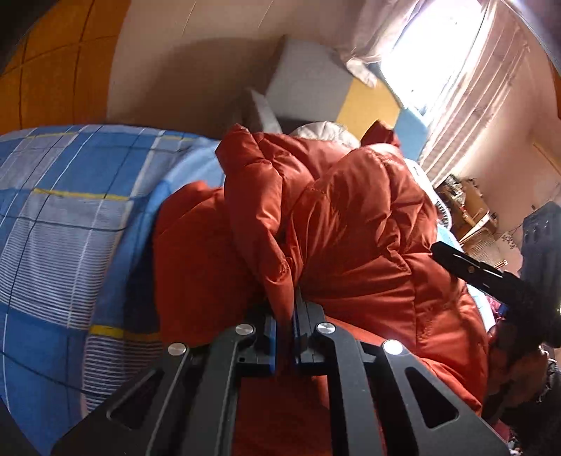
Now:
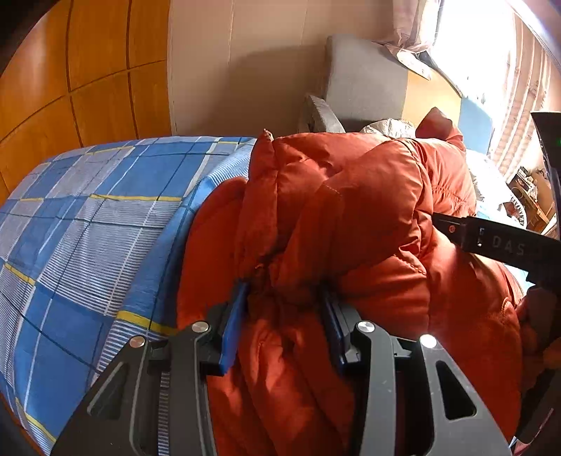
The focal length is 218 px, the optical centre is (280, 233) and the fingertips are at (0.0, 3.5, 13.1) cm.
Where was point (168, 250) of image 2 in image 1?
[130, 255]
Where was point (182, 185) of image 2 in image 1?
[128, 184]
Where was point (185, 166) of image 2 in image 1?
[130, 161]
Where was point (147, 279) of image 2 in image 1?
[115, 287]
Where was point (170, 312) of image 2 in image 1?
[147, 323]
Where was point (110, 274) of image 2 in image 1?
[65, 282]
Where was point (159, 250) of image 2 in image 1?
[123, 256]
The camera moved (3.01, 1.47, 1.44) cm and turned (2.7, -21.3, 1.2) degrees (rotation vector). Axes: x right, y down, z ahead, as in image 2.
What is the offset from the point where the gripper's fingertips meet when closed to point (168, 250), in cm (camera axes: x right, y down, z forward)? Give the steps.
In image 1: (130, 255)
Lens distortion: too large to triangulate
Estimated depth ≈ 16.8 cm
Right of the camera ≈ -9.6 cm
Down from the camera ≈ 1.4 cm
Offset = (right, down, depth) − fingertips = (-9.6, 1.4, 16.8) − (0.0, 3.5, 13.1) = (-9.6, -2.1, 3.7) cm
Between the fingers? no
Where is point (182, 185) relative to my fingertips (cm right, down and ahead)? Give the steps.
In image 1: (128, 184)
Lens distortion: too large to triangulate
Estimated depth ≈ 26.0 cm
Right of the camera ≈ -12.8 cm
Down from the camera ≈ -6.3 cm
Offset = (right, down, depth) − fingertips = (-12.8, -6.3, 26.0) − (0.0, 3.5, 13.1) = (-12.8, -9.8, 12.9) cm
Between the fingers? no
